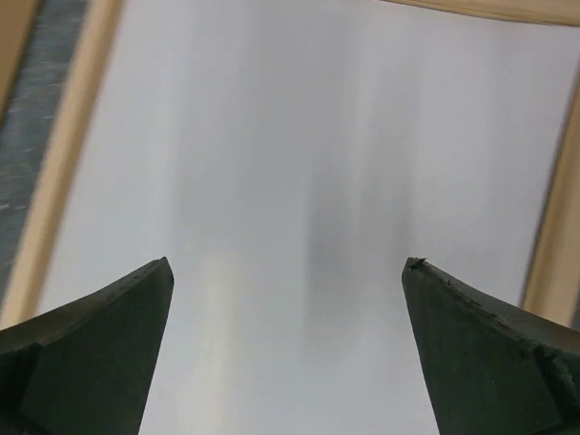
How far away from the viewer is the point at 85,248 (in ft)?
0.94

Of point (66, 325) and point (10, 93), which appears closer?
point (66, 325)

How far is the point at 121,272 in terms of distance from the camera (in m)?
0.28

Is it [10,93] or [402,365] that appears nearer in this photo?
[402,365]

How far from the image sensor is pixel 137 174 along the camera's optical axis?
0.29 m

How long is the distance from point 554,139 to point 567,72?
4.2 centimetres

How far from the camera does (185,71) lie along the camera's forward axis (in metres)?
0.29

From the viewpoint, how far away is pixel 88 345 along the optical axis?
0.289 feet

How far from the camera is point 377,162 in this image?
0.859ft

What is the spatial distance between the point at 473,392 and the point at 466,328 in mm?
14

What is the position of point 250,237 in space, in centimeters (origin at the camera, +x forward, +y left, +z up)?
(27.1, 2.6, -1.3)

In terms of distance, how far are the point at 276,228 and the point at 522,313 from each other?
0.19 m

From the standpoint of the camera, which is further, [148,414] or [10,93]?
[10,93]

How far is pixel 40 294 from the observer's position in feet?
0.94

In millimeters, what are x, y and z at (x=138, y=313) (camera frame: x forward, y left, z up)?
(116, 43, -27)

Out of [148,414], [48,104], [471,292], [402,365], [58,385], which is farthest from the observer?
[48,104]

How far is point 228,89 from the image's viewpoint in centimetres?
28.0

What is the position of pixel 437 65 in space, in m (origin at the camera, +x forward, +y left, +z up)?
(0.260, -0.093, 0.096)

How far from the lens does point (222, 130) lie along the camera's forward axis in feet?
0.92

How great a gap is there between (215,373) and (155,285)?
6.21 inches

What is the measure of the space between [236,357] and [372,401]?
0.09 metres

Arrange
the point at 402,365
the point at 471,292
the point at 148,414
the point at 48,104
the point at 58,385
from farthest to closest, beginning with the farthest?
the point at 48,104
the point at 148,414
the point at 402,365
the point at 471,292
the point at 58,385

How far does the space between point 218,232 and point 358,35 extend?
0.16 meters
